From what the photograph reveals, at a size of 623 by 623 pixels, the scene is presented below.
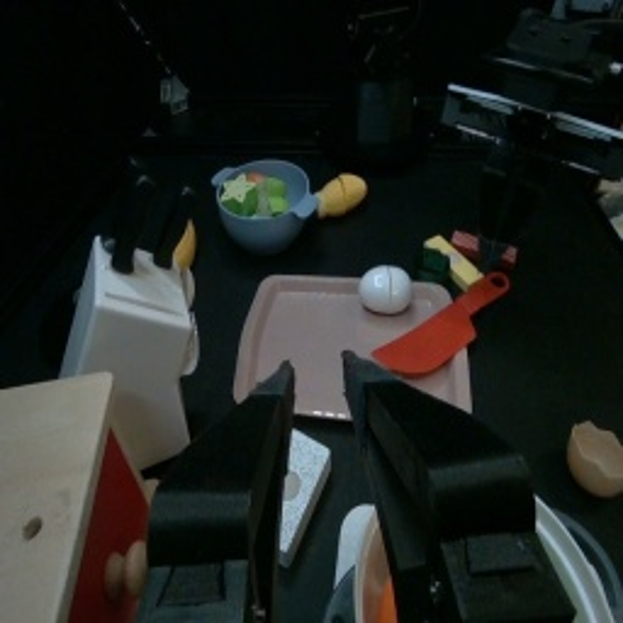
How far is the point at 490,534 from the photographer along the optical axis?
2.81 inches

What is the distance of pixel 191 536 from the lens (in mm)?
69

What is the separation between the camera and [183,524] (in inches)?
2.73

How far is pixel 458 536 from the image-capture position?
0.071m

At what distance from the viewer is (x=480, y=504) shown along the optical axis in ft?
0.233
